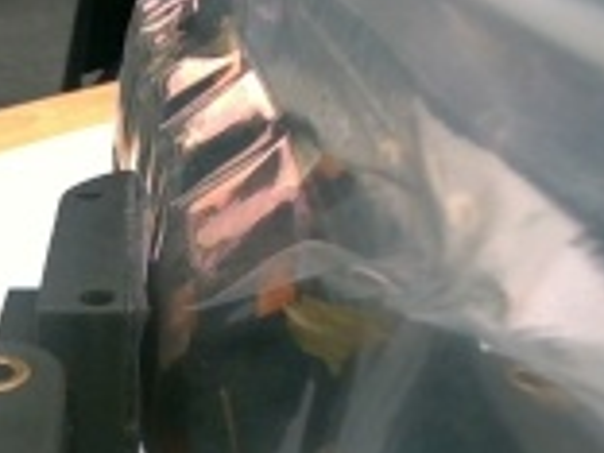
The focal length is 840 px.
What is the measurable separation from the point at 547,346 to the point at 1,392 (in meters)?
0.046

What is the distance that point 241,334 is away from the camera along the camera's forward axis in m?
0.081

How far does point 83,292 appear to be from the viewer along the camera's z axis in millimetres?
89

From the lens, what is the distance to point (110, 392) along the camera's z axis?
3.34 inches

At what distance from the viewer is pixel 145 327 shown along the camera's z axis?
9.0 cm

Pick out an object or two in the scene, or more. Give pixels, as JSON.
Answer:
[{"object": "clear plastic bag", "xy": [540, 156]}]

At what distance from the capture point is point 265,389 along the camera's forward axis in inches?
3.16

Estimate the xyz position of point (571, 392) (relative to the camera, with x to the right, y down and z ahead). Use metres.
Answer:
(0.019, 0.012, 0.065)

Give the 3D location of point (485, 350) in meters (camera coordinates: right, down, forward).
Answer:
(0.014, 0.010, 0.067)

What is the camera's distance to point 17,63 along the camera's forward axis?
2.066 m

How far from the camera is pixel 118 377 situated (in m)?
0.085

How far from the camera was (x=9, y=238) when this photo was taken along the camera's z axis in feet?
1.346
